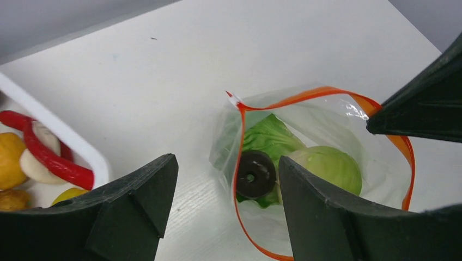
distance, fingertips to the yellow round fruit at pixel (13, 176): 14.1 in
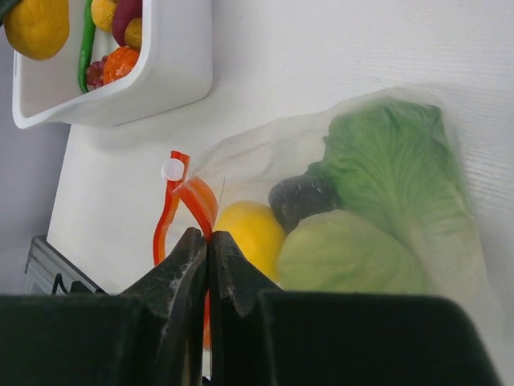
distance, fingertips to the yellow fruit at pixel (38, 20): 10.6 in
